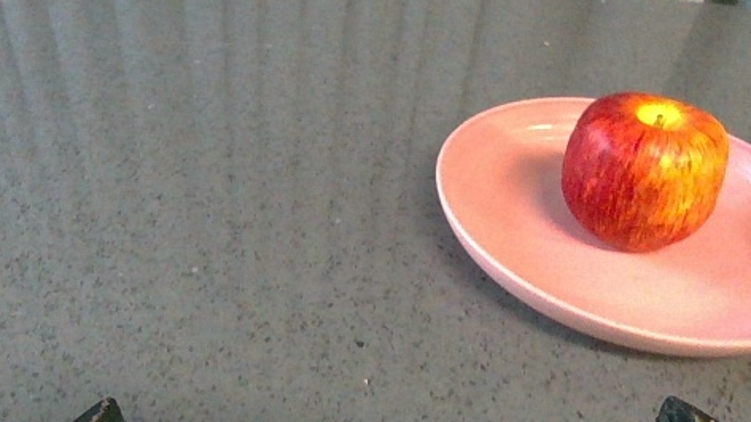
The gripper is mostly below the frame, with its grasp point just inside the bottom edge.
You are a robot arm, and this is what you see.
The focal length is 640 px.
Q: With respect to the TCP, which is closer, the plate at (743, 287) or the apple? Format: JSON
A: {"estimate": "apple"}
